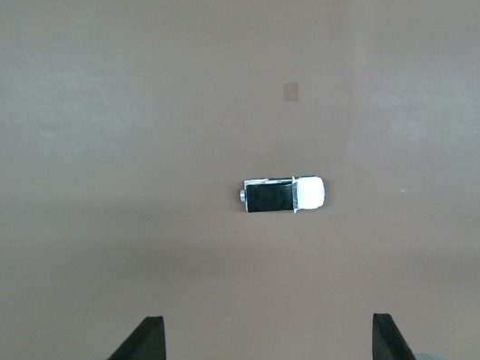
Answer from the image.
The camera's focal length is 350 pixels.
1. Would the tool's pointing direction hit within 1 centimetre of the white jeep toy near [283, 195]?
no
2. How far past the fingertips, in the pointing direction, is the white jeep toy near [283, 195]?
14.7 inches
